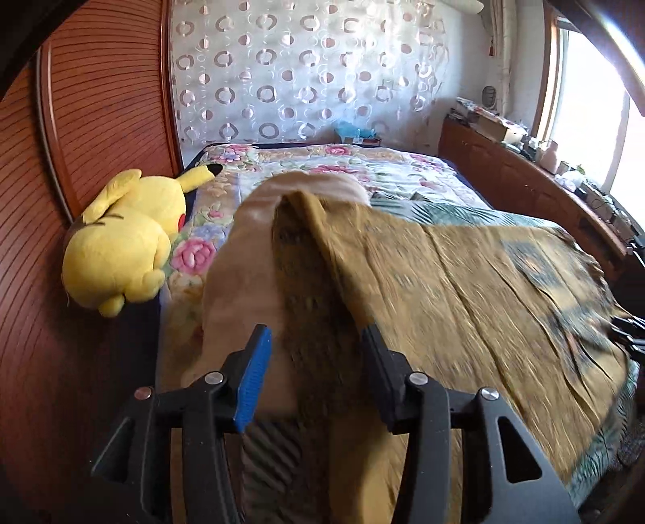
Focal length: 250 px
Prompt: What's the camera depth reading for the spot at (179, 285)?
Response: ~45.6 centimetres

Prompt: distance from the spot at (231, 197) to the spot at (271, 139)?
Response: ~128.2 centimetres

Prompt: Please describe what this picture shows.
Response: The picture shows a bedroom seen from above a pair of black gripper jaws, with a rumpled bed covered in several fabrics, a plush toy against a wooden panel, and a cabinet beneath a bright window.

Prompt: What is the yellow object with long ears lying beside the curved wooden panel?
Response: A Pikachu plush toy.

Prompt: Distance of the yellow plush toy @ (124, 241) from the lens?
Response: ~33.9 centimetres

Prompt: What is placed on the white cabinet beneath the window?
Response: The cabinet beneath the window is reddish-brown rather than white, and it holds assorted items, including a box.

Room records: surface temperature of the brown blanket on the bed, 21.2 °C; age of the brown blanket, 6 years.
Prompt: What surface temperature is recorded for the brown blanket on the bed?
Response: The recorded surface temperature of the brown blanket is 21.2 °C.

Prompt: How far does the camera sit from the spot at (271, 139)?
Response: ~174.1 centimetres

